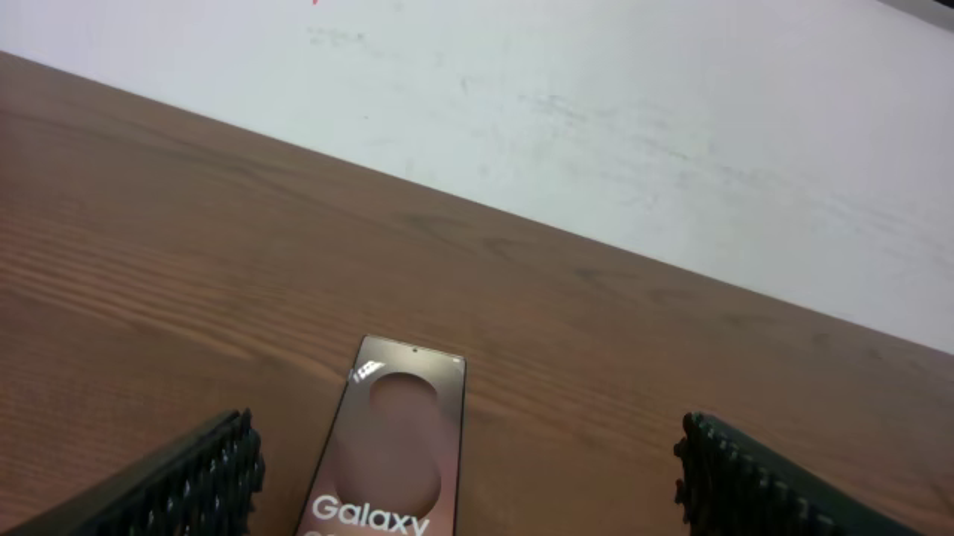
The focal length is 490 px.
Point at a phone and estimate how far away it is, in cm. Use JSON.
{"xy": [389, 463], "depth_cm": 27.2}
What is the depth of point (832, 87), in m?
0.554
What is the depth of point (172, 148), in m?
0.484
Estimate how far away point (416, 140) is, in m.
0.578
